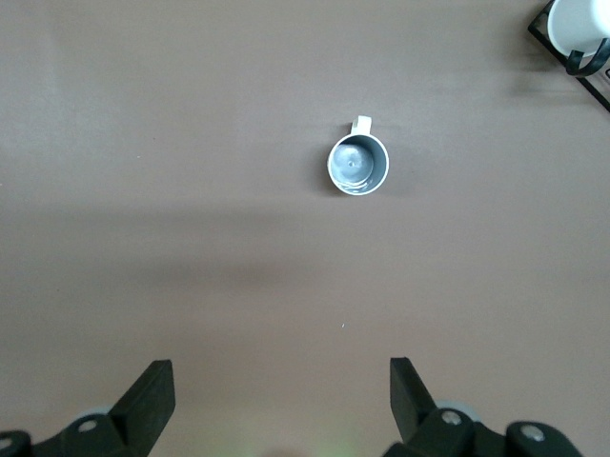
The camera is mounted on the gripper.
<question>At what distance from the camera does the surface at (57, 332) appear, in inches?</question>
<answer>I'd say 25.5 in.</answer>
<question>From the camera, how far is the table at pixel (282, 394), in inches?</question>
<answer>The table at pixel (282, 394) sits about 26.2 in away.</answer>
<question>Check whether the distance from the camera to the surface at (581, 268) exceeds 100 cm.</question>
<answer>no</answer>
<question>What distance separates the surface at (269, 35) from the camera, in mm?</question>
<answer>555 mm, roughly.</answer>
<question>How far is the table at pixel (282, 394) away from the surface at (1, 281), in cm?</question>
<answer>It's about 52.9 cm.</answer>
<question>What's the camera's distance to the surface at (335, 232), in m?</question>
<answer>That's 0.609 m.</answer>
